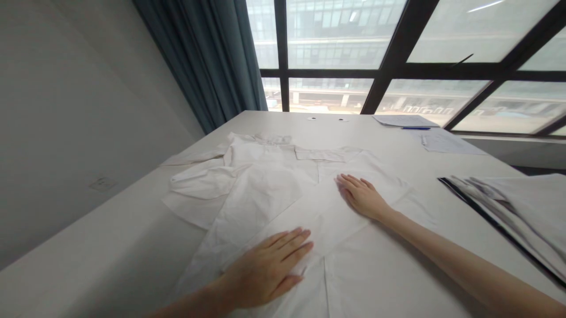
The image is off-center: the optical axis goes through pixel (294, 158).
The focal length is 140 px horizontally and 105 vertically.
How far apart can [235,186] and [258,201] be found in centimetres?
9.0

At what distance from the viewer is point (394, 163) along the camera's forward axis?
0.491 m

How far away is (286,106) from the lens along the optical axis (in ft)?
4.582

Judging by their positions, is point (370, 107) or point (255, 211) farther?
point (370, 107)

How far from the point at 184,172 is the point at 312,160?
390mm

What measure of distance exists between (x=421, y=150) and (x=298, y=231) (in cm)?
63.3

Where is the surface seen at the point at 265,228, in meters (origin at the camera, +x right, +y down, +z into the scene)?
(-0.062, 0.200, 0.298)

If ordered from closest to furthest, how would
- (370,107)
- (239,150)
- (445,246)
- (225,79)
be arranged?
(445,246)
(239,150)
(225,79)
(370,107)

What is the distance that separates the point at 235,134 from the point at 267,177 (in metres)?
0.362

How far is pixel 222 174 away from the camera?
1.314 ft

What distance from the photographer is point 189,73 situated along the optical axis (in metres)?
1.019

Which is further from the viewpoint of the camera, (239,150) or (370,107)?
(370,107)

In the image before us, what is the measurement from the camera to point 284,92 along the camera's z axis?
1235 millimetres

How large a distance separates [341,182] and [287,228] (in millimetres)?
208

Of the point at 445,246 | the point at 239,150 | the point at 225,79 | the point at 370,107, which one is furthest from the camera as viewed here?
the point at 370,107

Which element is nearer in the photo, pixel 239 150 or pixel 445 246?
pixel 445 246

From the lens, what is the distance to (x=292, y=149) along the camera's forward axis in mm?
557

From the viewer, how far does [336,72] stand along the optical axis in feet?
3.859

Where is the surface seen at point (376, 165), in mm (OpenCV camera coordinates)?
(285, 30, 481)

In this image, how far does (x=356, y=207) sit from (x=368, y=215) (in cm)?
3.2

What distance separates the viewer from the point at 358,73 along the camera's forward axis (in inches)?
43.96

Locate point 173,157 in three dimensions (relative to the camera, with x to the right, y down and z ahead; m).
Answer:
(-0.465, -0.007, 0.533)

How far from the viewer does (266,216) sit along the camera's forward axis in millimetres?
319
